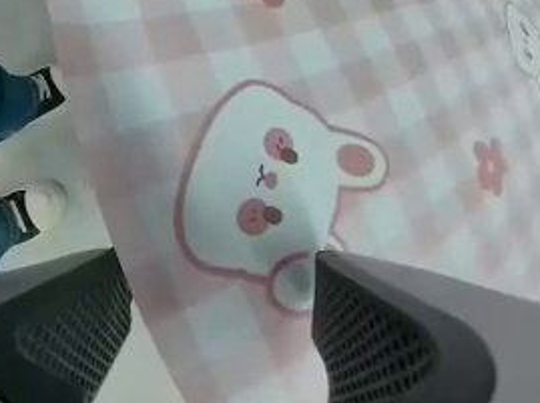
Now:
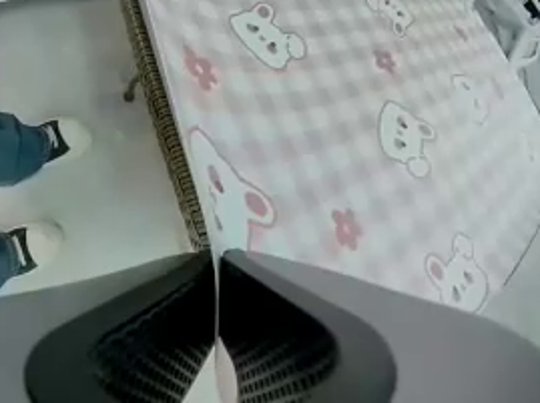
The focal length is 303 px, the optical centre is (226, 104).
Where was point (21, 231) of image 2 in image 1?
[18, 195]
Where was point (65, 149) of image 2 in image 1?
[60, 99]
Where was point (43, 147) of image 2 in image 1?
[32, 97]
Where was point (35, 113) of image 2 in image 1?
[24, 60]
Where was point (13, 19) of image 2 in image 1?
out of view
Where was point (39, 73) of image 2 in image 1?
[28, 16]
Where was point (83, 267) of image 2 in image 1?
[93, 229]
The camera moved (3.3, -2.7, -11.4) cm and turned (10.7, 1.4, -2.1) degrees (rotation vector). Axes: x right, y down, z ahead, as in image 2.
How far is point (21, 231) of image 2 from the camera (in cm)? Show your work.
In image 1: (18, 195)
Lens distortion: too large to triangulate
Depth by eye ≈ 65.6 cm
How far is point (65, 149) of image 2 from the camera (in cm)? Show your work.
In image 1: (60, 99)
Lens distortion: too large to triangulate
Depth by eye ≈ 80.2 cm
